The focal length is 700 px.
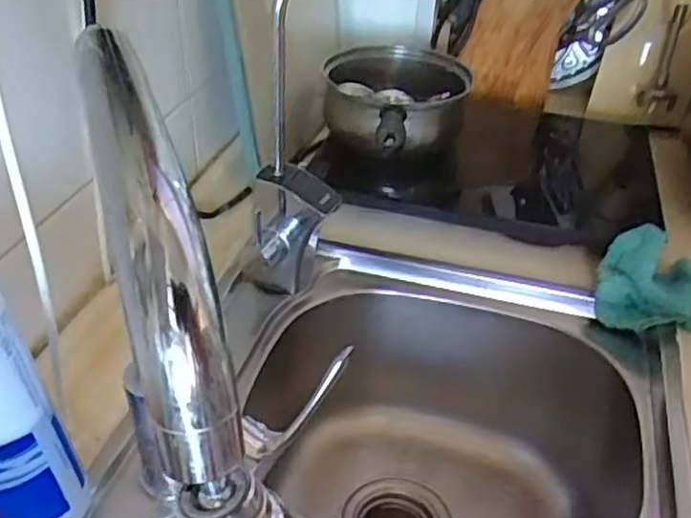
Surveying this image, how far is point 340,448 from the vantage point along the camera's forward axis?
2.514 feet

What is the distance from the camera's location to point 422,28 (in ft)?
3.764

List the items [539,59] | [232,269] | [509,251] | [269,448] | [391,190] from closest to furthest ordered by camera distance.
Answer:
1. [269,448]
2. [232,269]
3. [509,251]
4. [391,190]
5. [539,59]

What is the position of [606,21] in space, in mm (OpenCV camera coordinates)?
(346, -313, 961)

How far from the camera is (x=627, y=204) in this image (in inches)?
41.76

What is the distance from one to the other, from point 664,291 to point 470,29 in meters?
0.507

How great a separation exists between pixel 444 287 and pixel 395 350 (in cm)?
9.0

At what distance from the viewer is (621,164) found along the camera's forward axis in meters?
1.016

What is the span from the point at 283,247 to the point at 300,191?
0.182 feet

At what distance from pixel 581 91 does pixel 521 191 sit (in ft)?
0.606

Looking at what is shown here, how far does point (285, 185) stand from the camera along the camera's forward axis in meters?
0.620

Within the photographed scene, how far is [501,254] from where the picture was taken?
0.721 meters

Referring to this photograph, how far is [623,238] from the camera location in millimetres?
691

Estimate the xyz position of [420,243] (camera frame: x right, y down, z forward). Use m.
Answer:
(0.077, -0.015, 0.726)

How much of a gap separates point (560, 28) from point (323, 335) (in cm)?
52.8

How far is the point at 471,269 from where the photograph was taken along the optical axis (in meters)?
0.709

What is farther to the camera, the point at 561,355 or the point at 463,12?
the point at 463,12

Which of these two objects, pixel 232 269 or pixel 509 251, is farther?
pixel 509 251

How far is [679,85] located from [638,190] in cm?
17.6

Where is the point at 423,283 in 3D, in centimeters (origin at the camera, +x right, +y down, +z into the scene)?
(7.9, 2.6, 71.0)

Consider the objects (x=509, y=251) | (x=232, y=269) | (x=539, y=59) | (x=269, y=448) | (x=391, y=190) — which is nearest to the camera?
(x=269, y=448)

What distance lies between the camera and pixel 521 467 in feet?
2.348

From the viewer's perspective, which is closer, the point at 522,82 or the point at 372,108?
the point at 372,108
